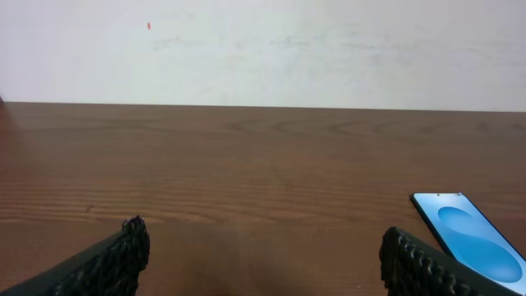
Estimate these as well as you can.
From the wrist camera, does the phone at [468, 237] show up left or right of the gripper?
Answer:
right
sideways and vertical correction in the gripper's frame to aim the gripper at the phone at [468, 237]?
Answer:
23.2 cm to the right and 15.0 cm down
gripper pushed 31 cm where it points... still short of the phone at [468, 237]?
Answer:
no
